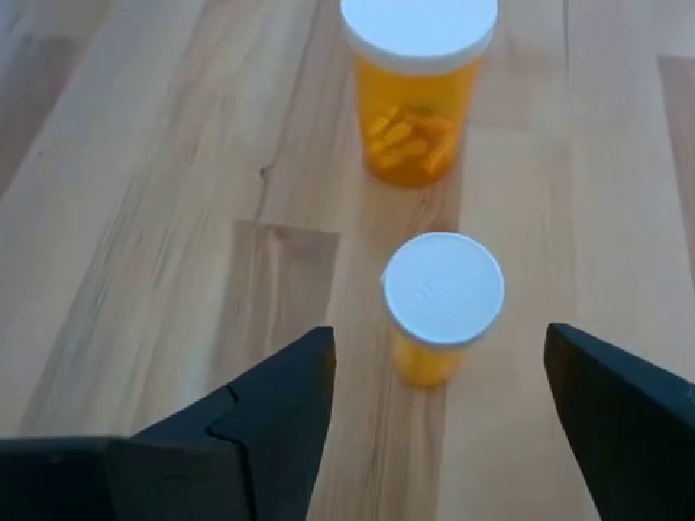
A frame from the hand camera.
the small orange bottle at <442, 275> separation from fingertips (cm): 1.7
